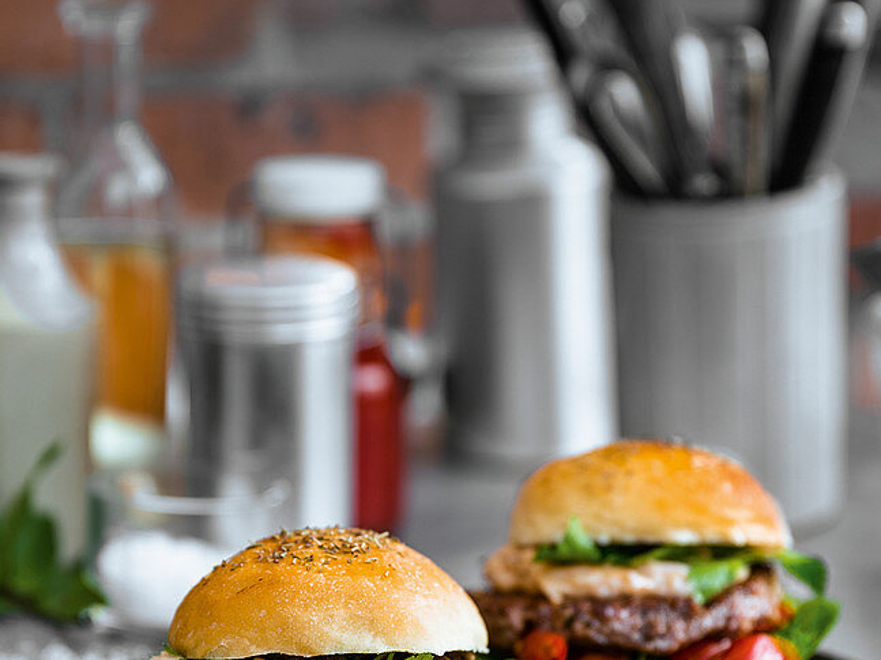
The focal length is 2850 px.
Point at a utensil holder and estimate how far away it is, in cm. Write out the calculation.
Position in the image: (741, 334)
Opposite edges: (696, 202), (804, 531)
Size in the image = √((804 - 696)² + (531 - 202)²) = 346 px
True size ≈ 13.5 cm
Depth = focal length · true size / size in the image = 2850 · 13.5 / 346 = 111.2 cm
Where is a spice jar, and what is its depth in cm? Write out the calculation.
Position in the image: (353, 240)
Opposite edges: (311, 155), (395, 527)
Size in the image = √((395 - 311)² + (527 - 155)²) = 381 px
True size ≈ 14.9 cm
Depth = focal length · true size / size in the image = 2850 · 14.9 / 381 = 111.5 cm
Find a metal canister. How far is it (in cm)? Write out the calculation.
Position in the image: (523, 263)
Opposite edges: (508, 33), (538, 460)
Size in the image = √((538 - 508)² + (460 - 33)²) = 428 px
True size ≈ 17.9 cm
Depth = focal length · true size / size in the image = 2850 · 17.9 / 428 = 119.2 cm
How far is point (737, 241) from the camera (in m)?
1.09
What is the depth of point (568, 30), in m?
1.10
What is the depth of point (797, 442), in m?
1.12
